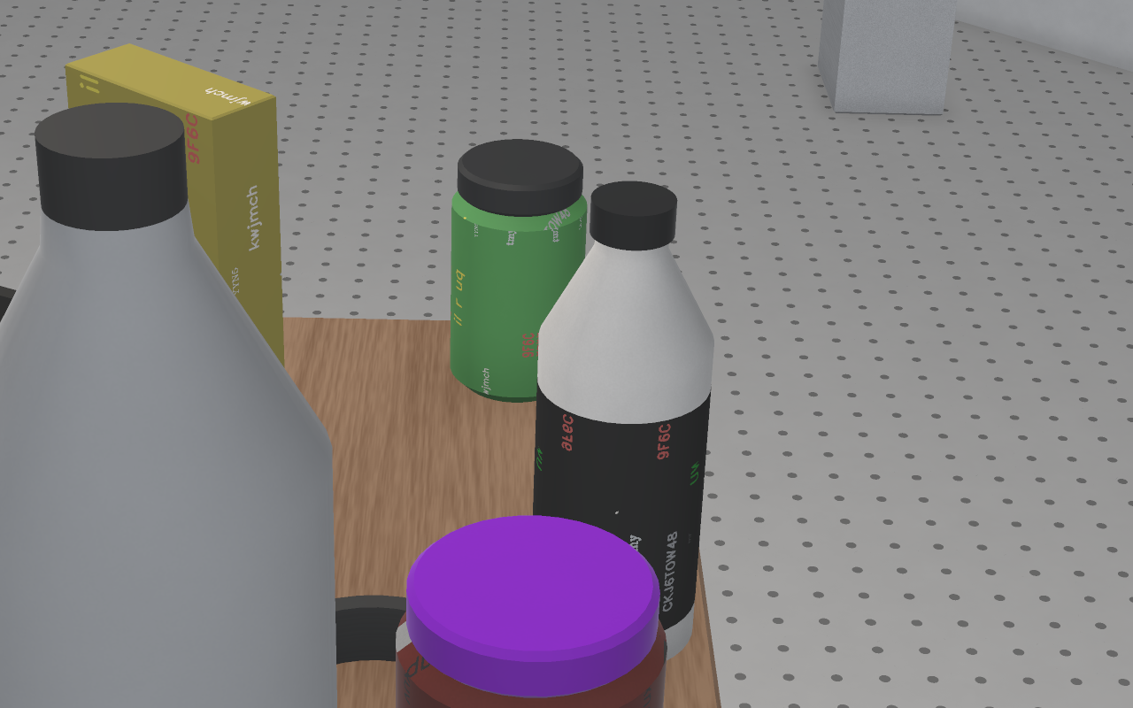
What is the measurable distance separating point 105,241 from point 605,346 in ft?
1.068

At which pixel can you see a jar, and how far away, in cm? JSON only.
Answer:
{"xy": [511, 259], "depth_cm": 93.2}

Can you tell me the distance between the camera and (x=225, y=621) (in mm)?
450

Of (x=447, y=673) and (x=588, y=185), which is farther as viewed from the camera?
(x=588, y=185)

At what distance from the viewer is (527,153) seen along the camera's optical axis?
37.42 inches

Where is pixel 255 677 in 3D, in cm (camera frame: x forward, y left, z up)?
(46.2, 6.7, -7.0)

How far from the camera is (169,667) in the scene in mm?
449

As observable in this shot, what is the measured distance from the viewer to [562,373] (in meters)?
0.747

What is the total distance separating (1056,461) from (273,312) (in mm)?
1763

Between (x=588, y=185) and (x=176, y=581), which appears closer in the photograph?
(x=176, y=581)

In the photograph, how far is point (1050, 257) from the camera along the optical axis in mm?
2994

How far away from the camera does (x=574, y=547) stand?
595 mm

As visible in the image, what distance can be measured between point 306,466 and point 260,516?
0.75 inches

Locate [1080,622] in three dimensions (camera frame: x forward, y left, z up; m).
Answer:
(2.211, -0.533, -0.279)

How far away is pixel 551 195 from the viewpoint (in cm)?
92.3

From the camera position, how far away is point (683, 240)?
3001 millimetres

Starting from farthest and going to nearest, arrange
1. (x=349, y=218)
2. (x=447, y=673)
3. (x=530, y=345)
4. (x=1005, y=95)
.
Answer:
(x=1005, y=95)
(x=349, y=218)
(x=530, y=345)
(x=447, y=673)

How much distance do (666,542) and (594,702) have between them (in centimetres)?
21.6
